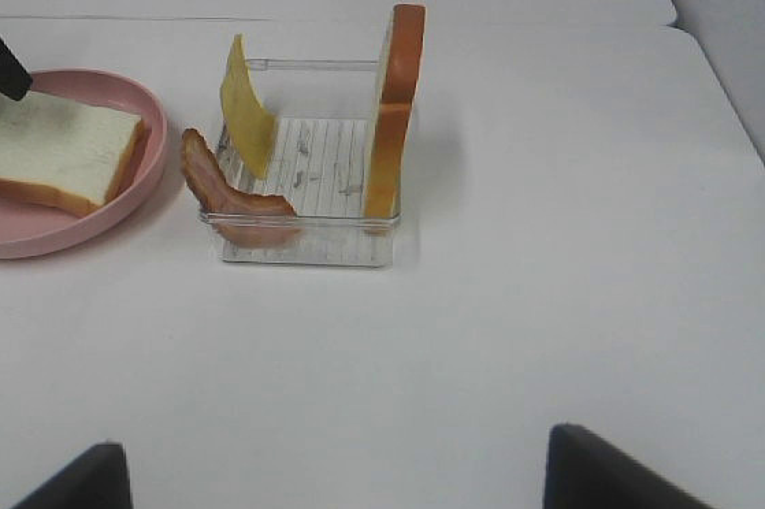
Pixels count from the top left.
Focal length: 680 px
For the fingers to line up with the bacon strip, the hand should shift 7.4 cm left.
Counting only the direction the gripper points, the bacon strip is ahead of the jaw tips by 34.1 cm.
